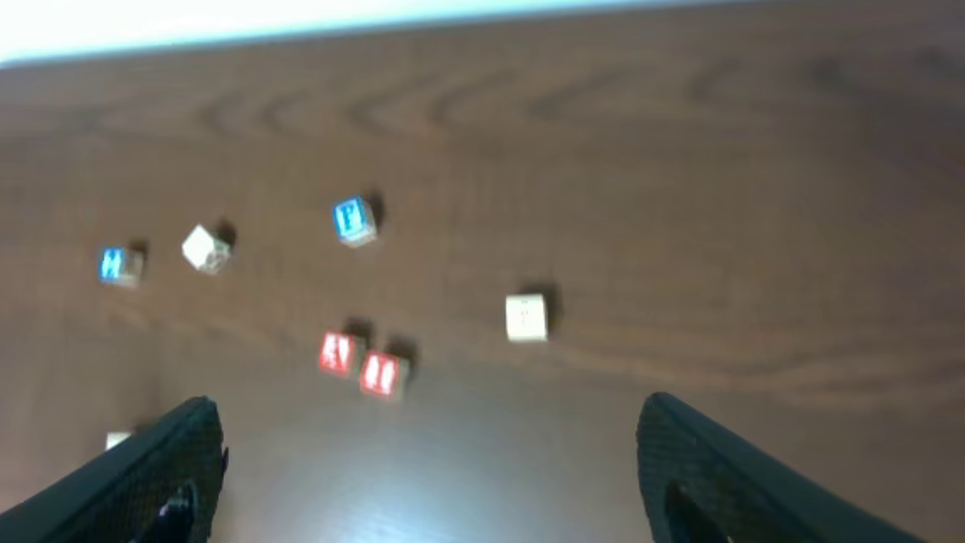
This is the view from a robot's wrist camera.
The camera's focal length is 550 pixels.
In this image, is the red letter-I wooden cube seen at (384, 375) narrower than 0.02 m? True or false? false
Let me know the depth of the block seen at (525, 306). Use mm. 448
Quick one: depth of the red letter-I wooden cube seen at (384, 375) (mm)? 469
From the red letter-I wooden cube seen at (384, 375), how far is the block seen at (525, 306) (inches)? 5.3
